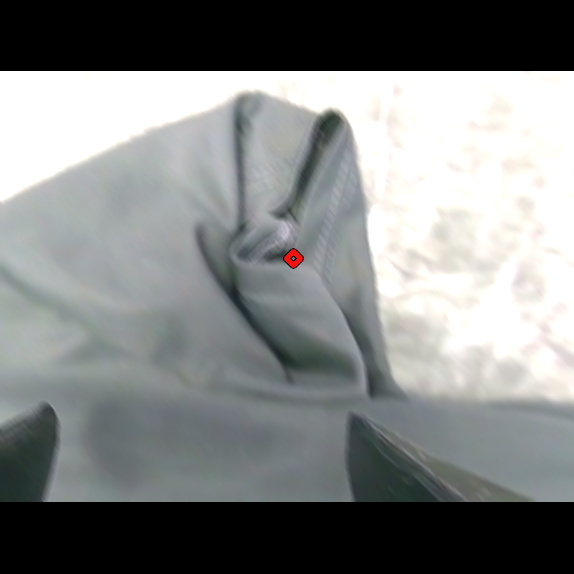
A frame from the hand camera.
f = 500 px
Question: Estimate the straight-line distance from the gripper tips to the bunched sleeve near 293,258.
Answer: 3.1 inches

